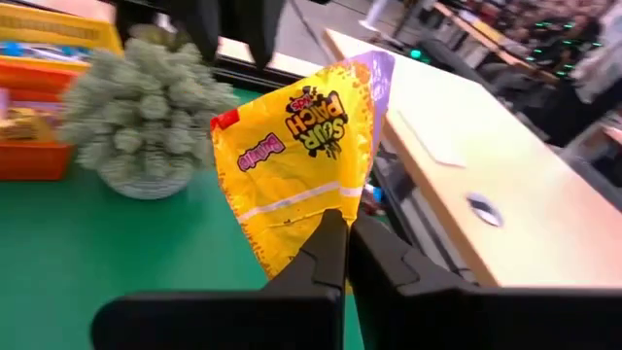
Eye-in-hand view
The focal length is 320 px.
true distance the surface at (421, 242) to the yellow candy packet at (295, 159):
37 centimetres
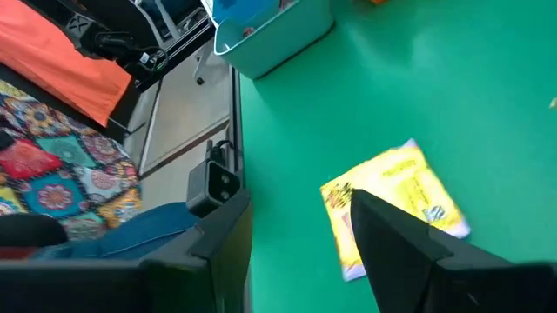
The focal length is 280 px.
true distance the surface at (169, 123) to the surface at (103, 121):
58 centimetres
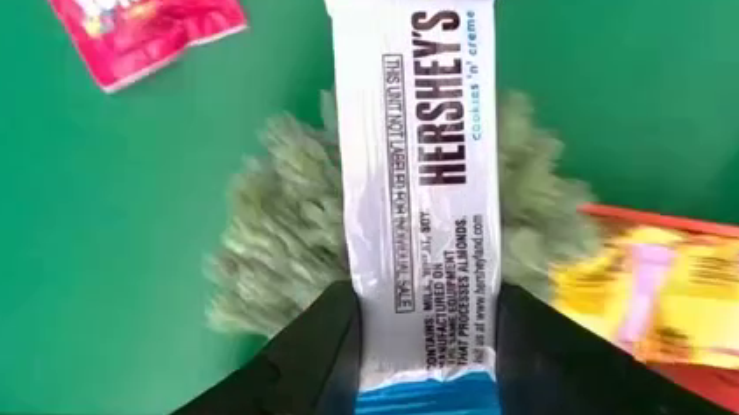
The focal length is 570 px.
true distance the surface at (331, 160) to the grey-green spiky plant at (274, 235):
3 centimetres
